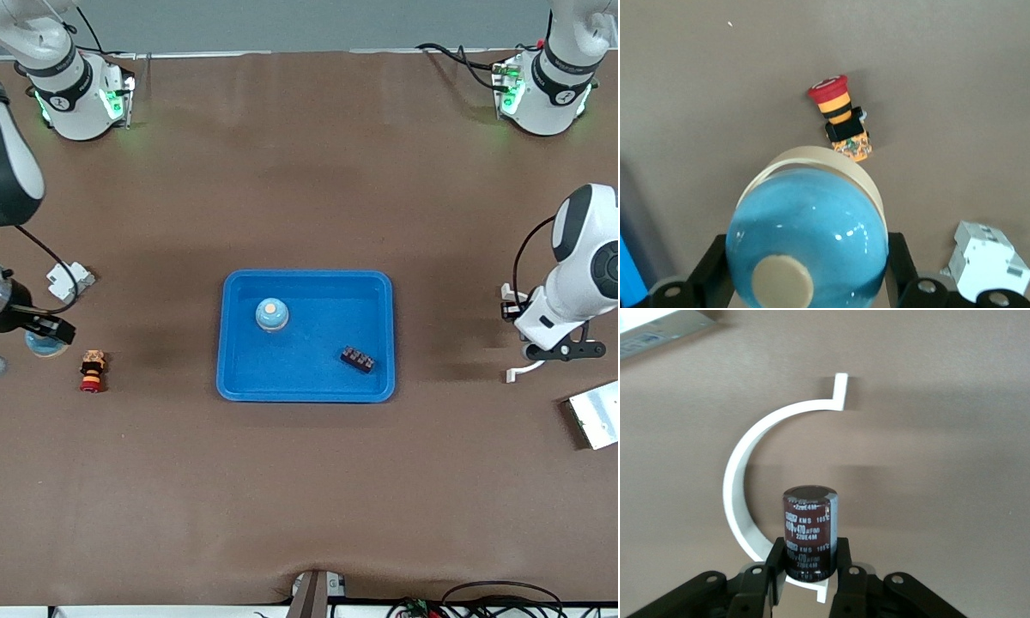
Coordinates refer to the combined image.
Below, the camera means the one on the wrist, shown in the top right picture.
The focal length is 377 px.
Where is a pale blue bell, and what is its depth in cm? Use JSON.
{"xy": [809, 257], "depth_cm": 11.9}
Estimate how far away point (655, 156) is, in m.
0.379
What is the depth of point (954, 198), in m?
0.370
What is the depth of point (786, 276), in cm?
11.8
